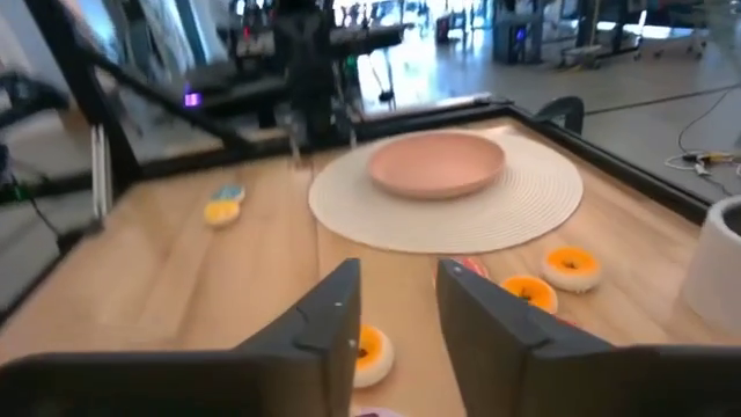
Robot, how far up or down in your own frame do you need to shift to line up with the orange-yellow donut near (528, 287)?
Down: 11.4 centimetres
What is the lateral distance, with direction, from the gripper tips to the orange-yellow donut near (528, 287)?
Right: 12.3 centimetres
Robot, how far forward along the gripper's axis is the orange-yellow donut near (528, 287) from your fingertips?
17.5 centimetres
